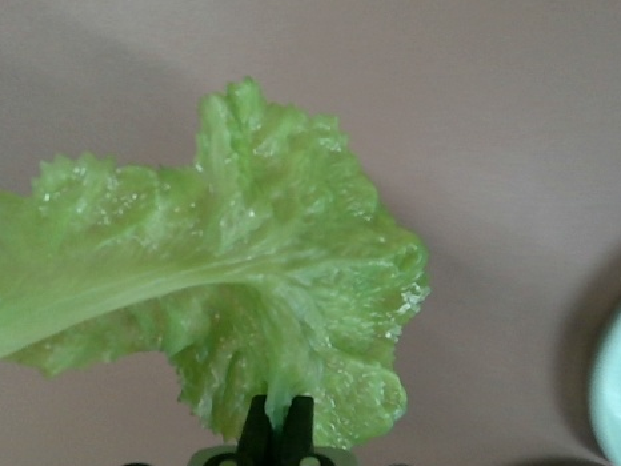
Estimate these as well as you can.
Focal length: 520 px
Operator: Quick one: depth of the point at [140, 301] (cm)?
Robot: 14.0 centimetres.
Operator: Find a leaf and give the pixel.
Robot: [217, 277]
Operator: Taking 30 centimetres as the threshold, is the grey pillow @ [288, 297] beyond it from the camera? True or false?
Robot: Not in this picture.
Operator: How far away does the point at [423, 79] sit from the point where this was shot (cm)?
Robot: 29.7 centimetres.
